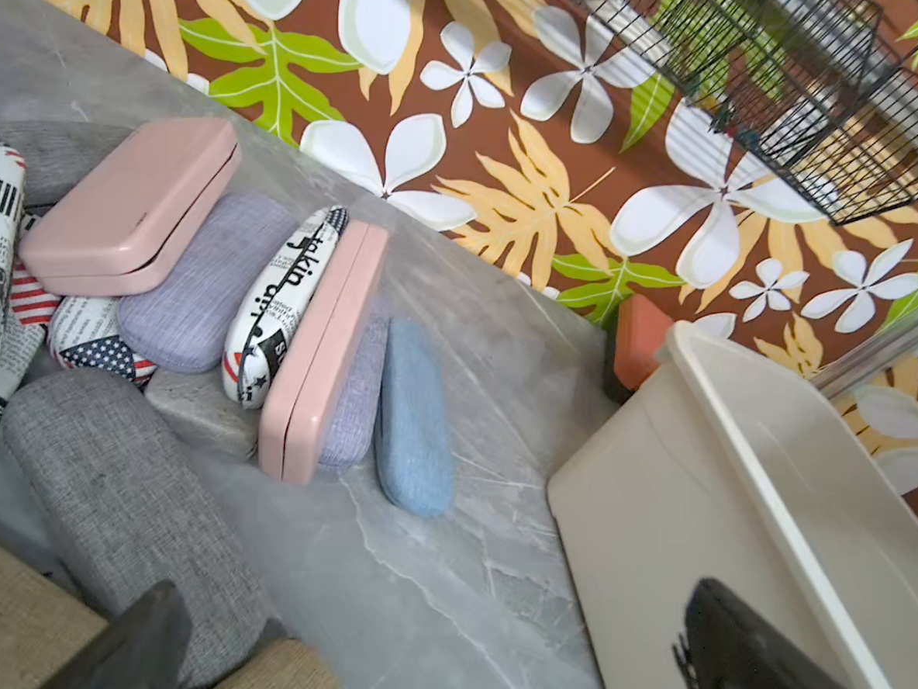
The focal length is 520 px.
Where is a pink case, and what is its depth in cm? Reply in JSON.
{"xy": [109, 240], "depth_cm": 26.9}
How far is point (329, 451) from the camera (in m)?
0.33
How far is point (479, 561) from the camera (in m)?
0.37
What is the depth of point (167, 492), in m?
0.25
